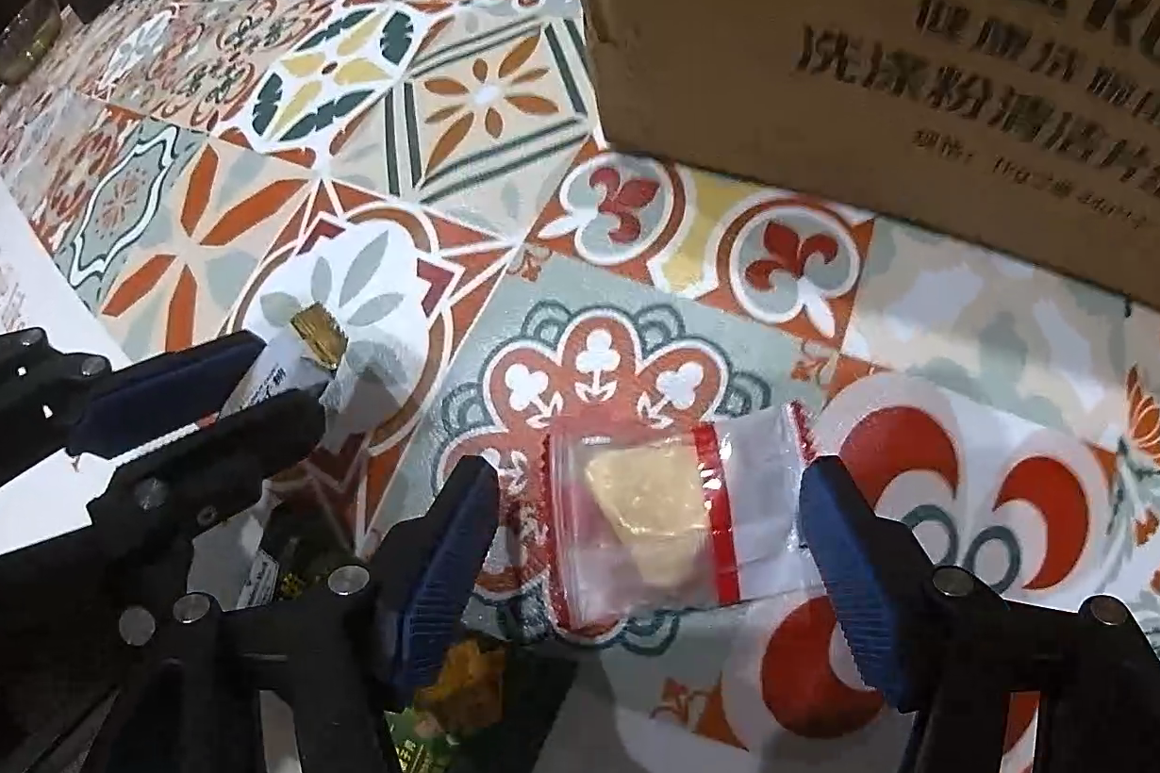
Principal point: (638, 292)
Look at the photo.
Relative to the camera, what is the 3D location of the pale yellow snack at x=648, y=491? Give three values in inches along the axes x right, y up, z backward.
[0.0, -1.6, -4.9]
